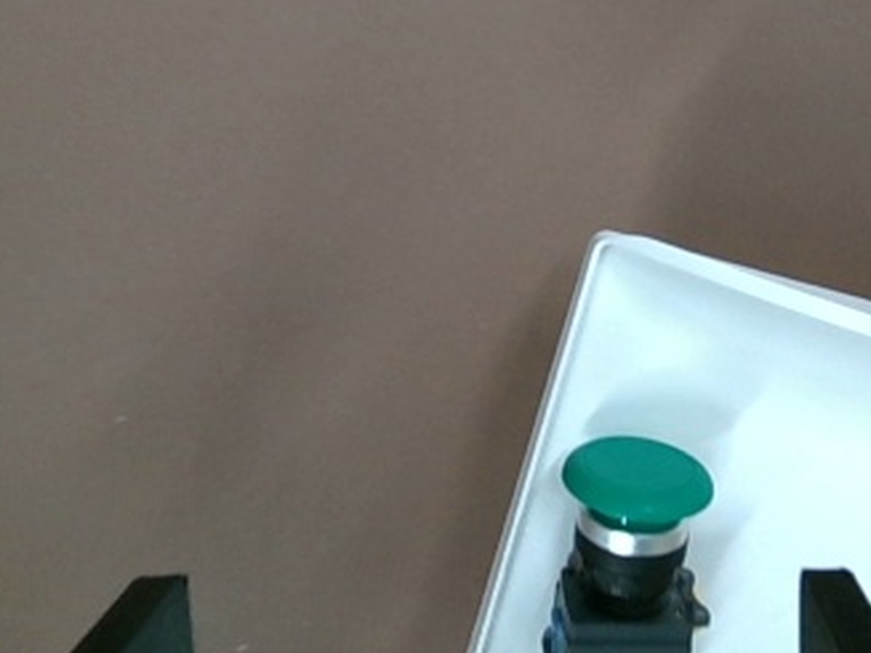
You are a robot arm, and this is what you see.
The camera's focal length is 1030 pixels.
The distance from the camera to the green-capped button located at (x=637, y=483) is 25.6 cm.
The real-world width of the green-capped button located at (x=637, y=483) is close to 3.7 cm.
